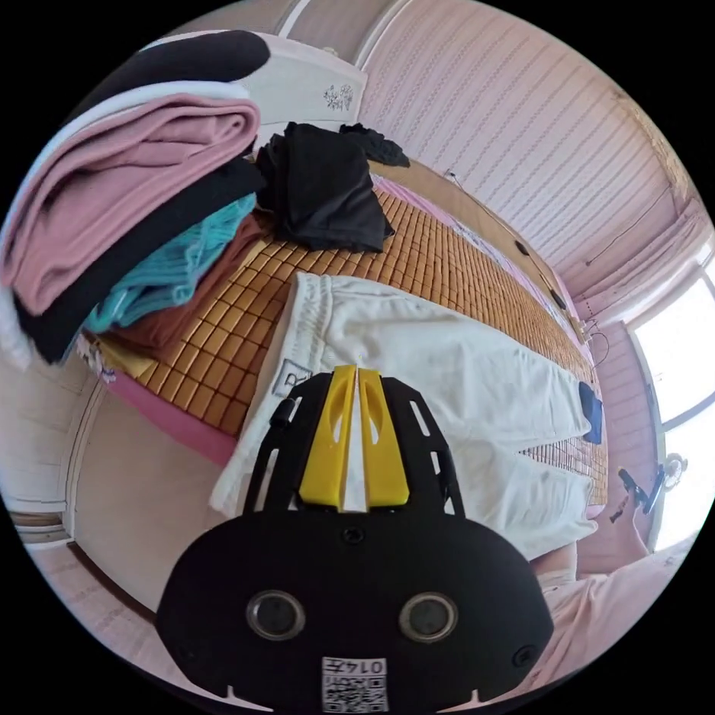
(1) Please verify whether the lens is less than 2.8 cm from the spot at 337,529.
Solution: No.
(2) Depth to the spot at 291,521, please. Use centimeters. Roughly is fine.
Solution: Estimated at 5 cm.
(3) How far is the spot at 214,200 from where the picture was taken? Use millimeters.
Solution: 129 mm, roughly.
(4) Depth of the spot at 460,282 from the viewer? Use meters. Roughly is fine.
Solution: It's roughly 0.43 m from the lens.
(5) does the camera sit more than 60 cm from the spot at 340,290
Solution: No.
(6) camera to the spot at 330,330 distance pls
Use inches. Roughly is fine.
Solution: I'd estimate 9 in.
